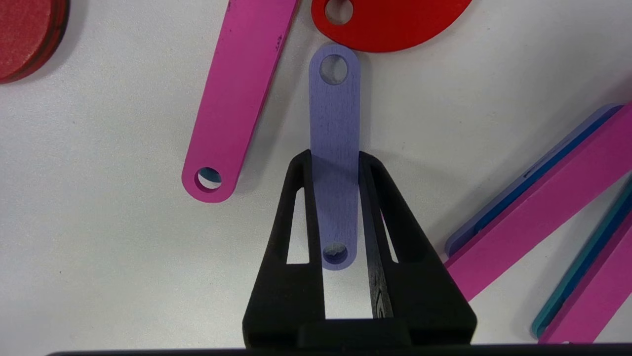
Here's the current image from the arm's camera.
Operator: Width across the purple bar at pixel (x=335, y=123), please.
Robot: Approximately 1.7 cm.
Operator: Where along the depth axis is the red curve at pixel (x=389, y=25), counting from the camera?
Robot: Approximately 10.5 cm.
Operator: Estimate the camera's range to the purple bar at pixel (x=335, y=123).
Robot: Approximately 11.2 cm.
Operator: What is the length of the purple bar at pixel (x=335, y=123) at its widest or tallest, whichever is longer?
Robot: Approximately 8.5 cm.
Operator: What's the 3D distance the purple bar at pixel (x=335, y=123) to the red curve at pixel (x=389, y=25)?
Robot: Approximately 3.7 cm.
